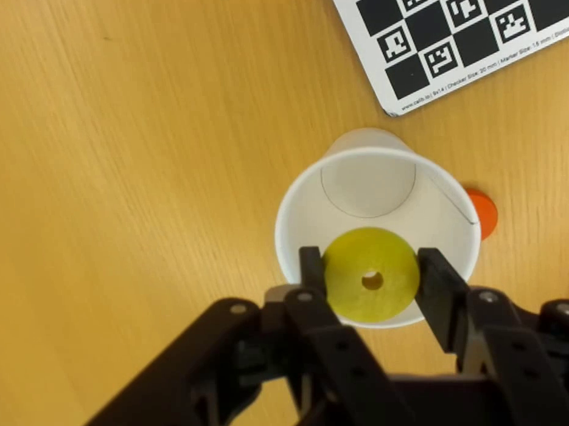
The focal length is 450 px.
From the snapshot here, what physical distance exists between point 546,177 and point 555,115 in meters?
0.039

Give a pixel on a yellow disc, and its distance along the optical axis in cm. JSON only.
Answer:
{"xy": [365, 251], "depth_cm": 15.7}

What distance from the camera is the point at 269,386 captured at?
381 millimetres

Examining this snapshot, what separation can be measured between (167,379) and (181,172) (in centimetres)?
23.3

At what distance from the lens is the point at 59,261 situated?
35.7 centimetres

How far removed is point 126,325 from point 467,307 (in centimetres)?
31.7

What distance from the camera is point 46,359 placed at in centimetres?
40.2

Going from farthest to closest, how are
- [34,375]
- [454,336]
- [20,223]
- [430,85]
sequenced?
[34,375], [20,223], [430,85], [454,336]

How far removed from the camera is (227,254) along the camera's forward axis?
33.3 cm

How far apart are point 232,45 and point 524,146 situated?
189 mm

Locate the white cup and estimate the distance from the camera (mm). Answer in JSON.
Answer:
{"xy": [367, 189], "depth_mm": 289}

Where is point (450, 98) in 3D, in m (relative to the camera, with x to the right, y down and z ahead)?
(0.100, -0.069, 0.268)

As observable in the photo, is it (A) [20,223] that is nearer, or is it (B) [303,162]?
(B) [303,162]

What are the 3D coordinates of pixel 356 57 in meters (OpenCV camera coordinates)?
(0.043, -0.093, 0.266)

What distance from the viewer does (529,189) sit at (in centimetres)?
28.2

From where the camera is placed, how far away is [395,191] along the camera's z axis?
287mm

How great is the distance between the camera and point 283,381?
0.377m

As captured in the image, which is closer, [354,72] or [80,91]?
[354,72]

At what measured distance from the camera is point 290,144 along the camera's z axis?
0.293 metres
